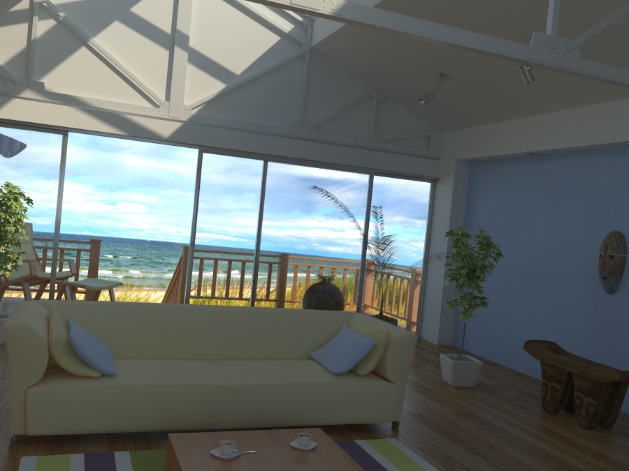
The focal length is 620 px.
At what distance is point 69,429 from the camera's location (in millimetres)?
3274

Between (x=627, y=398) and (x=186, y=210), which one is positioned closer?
(x=627, y=398)

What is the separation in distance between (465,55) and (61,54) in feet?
12.6

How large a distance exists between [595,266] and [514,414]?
164 centimetres

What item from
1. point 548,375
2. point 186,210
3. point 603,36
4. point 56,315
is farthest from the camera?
point 186,210

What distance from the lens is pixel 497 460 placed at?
3665mm

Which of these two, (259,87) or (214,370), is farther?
(259,87)

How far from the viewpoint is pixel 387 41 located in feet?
19.5

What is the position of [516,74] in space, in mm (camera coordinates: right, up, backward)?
(1782, 1422, -5428)

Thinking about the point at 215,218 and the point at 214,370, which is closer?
the point at 214,370

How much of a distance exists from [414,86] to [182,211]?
748 centimetres

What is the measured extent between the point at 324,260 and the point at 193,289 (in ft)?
5.00

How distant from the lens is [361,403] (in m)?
3.86

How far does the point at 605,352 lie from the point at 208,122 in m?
4.41

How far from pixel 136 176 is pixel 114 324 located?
920 cm

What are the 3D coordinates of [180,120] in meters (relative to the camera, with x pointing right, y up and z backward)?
(-1.38, 1.19, -6.44)

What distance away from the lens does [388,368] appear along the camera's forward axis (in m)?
3.98

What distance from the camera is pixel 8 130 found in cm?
596

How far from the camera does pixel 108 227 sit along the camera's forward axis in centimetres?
1256

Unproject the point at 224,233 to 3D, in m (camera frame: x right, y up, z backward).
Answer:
(-0.97, 0.02, -6.70)

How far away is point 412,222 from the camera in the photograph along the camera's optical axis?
7.57 metres

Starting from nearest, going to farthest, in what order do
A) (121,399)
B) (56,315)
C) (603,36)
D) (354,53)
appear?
(121,399), (56,315), (603,36), (354,53)

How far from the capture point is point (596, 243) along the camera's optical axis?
5.43 m
